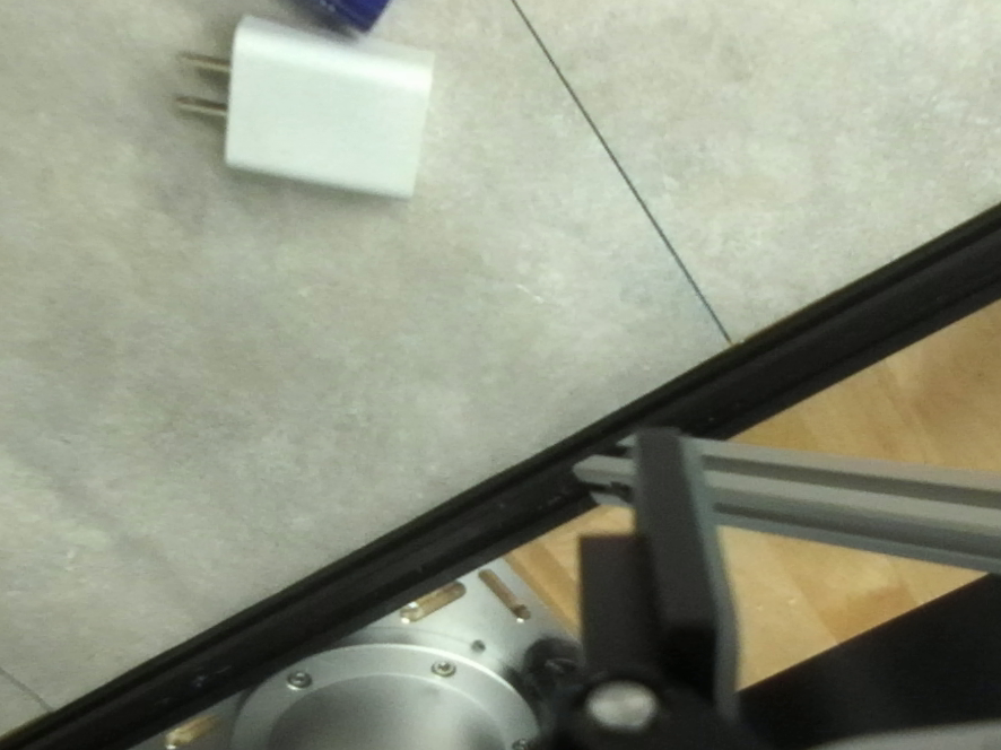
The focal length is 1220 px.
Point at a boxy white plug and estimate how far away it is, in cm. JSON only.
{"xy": [321, 111], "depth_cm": 32.5}
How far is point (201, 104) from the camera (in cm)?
34.6
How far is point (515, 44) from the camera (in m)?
0.344
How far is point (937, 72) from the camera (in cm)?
35.8
